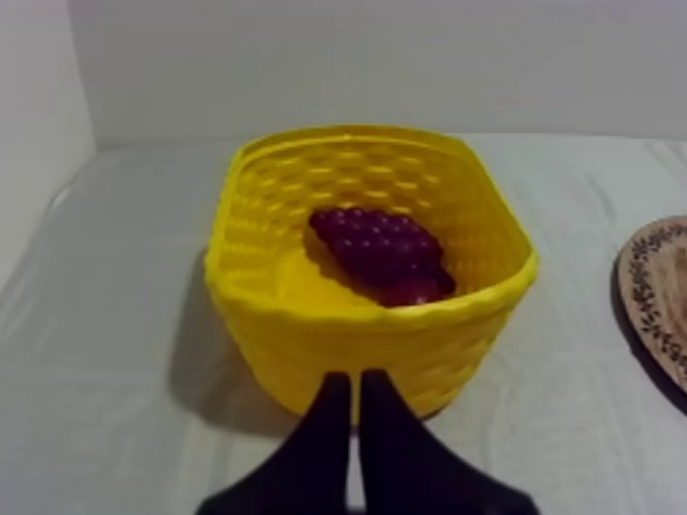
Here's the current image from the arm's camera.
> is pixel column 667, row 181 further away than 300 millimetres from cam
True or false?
true
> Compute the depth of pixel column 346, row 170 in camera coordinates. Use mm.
449 millimetres
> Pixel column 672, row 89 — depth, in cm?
63.3 centimetres
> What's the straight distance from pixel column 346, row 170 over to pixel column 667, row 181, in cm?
42.4 centimetres
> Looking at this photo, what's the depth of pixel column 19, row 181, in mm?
509 millimetres
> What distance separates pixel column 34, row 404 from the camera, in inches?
13.5 inches
